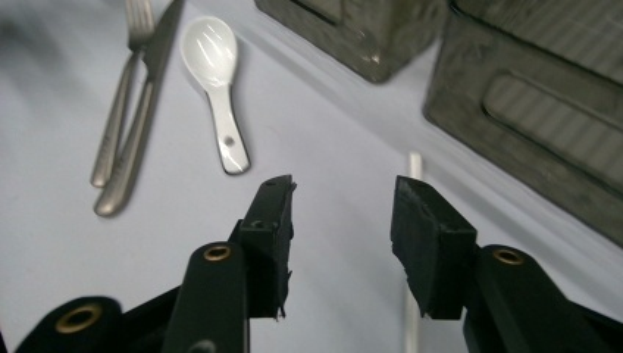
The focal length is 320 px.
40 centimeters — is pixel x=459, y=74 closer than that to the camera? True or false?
True.

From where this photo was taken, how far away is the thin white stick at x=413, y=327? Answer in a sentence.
The picture puts the thin white stick at x=413, y=327 at a depth of 15.0 centimeters.

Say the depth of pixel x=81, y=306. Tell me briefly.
The camera depth at pixel x=81, y=306 is 5.8 centimeters.

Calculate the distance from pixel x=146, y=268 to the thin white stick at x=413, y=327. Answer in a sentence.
The real-world distance between pixel x=146, y=268 and the thin white stick at x=413, y=327 is approximately 14.7 centimeters.

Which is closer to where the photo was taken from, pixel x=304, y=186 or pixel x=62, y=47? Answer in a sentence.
The nearer to the camera, of pixel x=304, y=186 and pixel x=62, y=47, is pixel x=304, y=186.

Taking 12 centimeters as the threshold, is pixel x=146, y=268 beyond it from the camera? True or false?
True.

